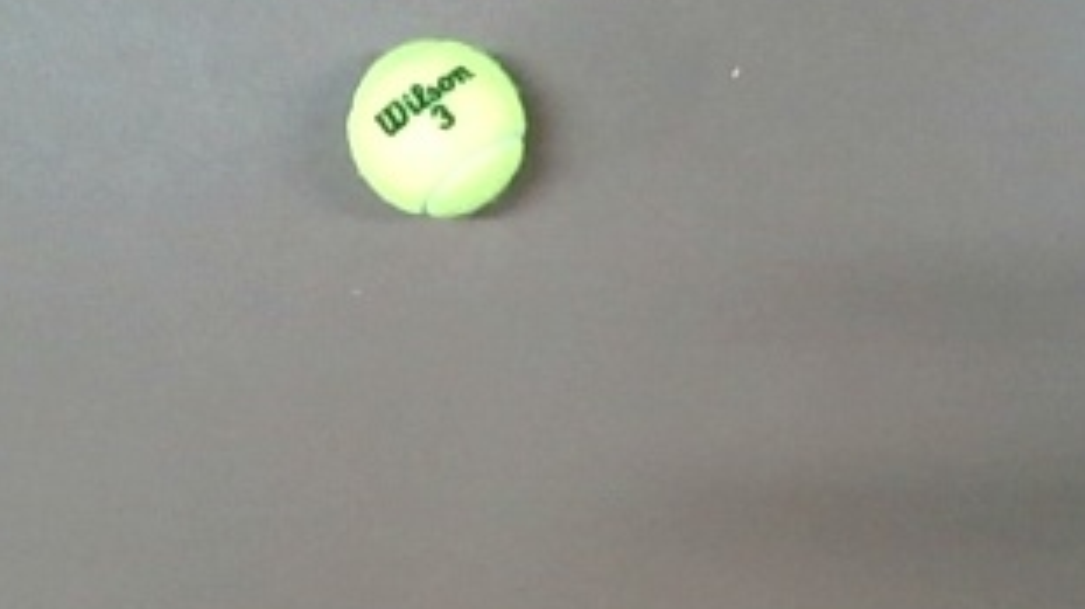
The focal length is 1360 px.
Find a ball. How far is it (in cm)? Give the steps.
Location: (435, 127)
Opposite edges: (344, 129), (530, 129)
Size in pixels = 530 − 344 = 186 px
True size ≈ 7.1 cm
Depth = focal length × true size ÷ size in pixels = 1360 × 7.1 ÷ 186 = 51.9 cm
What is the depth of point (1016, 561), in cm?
60.1
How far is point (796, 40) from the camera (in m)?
0.560
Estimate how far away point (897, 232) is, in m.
0.575
